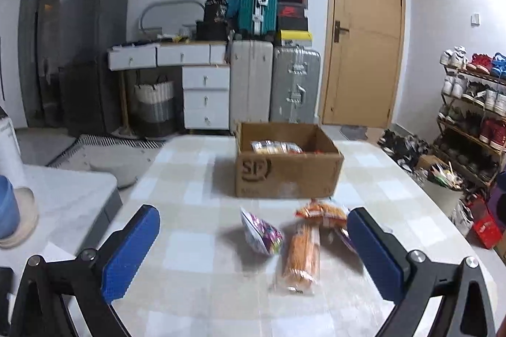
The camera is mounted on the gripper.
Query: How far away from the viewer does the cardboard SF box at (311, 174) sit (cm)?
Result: 46 cm
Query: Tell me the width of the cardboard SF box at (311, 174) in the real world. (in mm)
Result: 221 mm
